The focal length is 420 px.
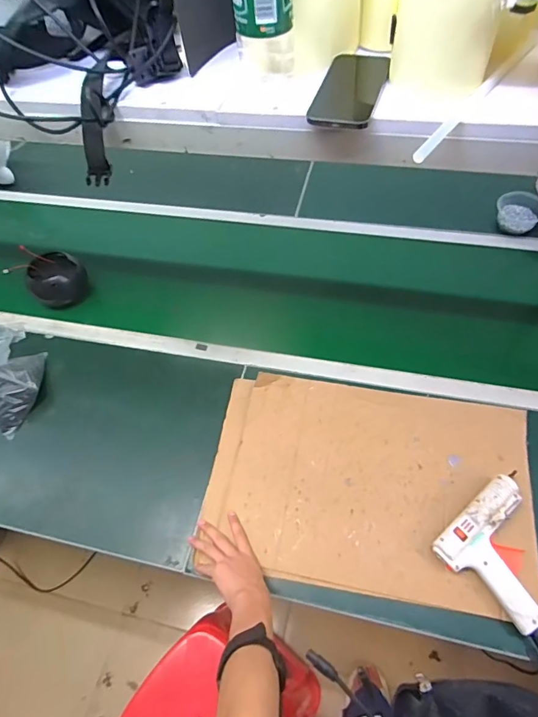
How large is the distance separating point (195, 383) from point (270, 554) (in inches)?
13.97

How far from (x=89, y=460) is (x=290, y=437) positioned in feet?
1.245

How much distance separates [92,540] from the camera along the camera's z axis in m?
0.727

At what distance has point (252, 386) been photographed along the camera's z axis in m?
0.827

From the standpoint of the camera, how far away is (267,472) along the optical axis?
0.755m

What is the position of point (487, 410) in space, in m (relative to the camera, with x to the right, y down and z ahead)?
(0.403, 0.097, 0.767)

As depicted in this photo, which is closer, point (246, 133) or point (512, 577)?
point (246, 133)

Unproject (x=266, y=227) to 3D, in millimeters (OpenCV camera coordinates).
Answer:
(-6, -354, 1132)

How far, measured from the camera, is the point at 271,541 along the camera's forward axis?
2.262 feet

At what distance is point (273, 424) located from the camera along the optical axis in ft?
2.605

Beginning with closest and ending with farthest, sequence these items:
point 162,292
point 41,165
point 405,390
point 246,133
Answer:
point 246,133 → point 405,390 → point 162,292 → point 41,165

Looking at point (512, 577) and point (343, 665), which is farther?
point (343, 665)

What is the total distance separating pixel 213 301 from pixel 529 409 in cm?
80.7

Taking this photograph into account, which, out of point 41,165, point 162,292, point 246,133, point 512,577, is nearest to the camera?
point 246,133

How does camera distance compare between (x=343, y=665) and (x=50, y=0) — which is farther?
(x=343, y=665)

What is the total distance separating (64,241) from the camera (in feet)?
4.549

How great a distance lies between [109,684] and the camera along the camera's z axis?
1.213 m

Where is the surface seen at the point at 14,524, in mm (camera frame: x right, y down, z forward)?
(-440, 287, 740)

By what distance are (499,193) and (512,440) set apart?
0.634 meters

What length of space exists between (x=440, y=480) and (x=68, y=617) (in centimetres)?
124.7

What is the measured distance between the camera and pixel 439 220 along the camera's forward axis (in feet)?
3.645

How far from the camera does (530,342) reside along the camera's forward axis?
2.912ft

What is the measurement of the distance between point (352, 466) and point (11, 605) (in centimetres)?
128.7
